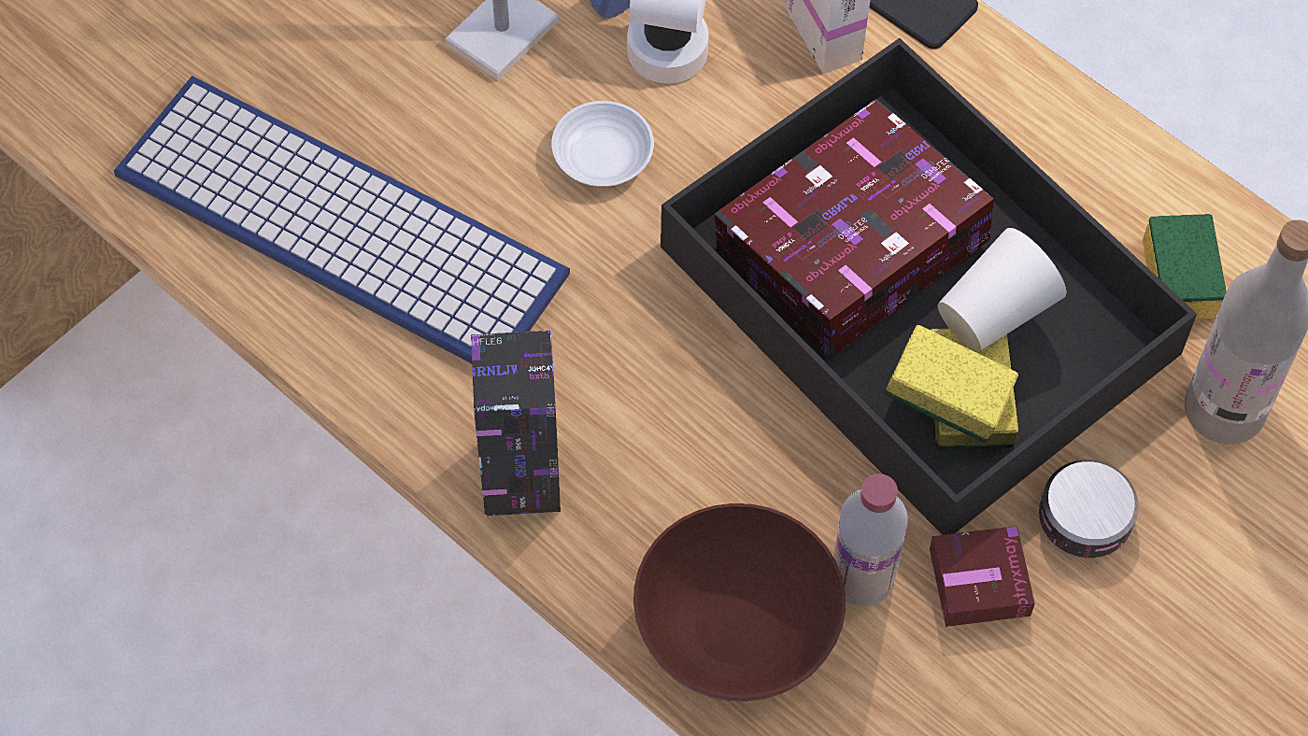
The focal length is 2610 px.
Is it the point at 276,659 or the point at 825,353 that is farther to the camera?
the point at 276,659

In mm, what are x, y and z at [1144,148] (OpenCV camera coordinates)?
(480, -215, 2551)

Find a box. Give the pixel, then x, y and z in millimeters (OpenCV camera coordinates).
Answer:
(516,422), at (-116, 46, 2197)

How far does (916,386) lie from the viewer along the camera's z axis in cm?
232.3

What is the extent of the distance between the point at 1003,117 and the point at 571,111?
425 millimetres

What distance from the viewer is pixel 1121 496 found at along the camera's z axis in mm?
2327

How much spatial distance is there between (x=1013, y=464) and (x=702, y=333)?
12.78 inches

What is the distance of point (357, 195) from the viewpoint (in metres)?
2.494

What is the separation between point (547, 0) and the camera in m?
2.630

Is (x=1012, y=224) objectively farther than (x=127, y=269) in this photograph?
No

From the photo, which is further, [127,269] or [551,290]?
[127,269]

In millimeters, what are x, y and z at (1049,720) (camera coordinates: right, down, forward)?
(343, 305, 2261)

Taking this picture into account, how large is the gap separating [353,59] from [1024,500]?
2.615 ft

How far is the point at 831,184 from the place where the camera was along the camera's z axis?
2.441m

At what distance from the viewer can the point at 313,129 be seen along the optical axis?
8.370 feet

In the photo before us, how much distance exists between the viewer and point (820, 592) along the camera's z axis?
2284 mm

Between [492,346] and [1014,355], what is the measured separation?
0.523m

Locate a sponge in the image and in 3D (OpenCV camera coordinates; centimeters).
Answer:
[951,384], at (26.6, 1.5, 233.2)

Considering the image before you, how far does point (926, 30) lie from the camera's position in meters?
2.607
